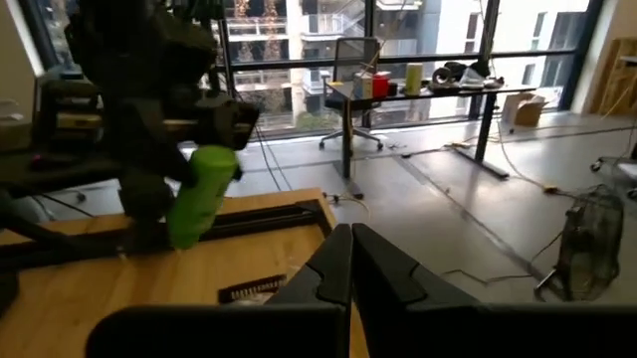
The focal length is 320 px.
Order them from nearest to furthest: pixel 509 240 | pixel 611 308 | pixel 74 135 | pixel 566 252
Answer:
pixel 611 308
pixel 74 135
pixel 566 252
pixel 509 240

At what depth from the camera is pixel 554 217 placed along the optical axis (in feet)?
7.517

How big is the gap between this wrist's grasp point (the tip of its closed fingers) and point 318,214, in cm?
66.0

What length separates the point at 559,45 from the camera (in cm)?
434.4

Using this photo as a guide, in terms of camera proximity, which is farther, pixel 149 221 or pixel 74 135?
pixel 149 221

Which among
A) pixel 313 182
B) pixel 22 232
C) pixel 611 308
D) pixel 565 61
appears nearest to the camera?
pixel 611 308

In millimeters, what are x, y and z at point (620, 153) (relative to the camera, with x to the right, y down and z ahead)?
(3026, -258, 3267)

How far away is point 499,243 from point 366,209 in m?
0.904

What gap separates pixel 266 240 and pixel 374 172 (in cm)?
239.5

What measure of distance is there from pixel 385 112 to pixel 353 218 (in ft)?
6.616

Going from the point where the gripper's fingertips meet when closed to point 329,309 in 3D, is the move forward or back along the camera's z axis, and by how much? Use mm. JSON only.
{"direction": "back", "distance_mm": 75}

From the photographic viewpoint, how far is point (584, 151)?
3.327 m

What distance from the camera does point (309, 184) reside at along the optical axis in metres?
2.801

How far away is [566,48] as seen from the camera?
14.387ft

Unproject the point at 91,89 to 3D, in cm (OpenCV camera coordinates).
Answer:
(-17.9, -6.9, 24.3)

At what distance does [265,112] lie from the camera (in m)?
3.665

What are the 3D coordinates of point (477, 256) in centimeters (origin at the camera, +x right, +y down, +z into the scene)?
(91.9, 46.7, 193.8)

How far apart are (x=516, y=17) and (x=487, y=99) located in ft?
6.575

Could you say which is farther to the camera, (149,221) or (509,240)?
(509,240)

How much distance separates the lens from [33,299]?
55.5 centimetres

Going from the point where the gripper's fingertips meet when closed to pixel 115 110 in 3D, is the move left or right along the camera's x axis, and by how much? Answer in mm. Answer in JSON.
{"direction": "left", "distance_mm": 173}

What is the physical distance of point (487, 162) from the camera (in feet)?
10.358

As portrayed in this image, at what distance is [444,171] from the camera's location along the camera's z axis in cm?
301.5

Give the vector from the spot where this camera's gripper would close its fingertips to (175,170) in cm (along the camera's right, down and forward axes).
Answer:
(-12.6, -2.5, 14.0)

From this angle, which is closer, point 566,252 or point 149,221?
point 149,221

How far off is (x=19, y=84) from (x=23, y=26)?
507 mm

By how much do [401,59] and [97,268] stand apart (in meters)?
3.713
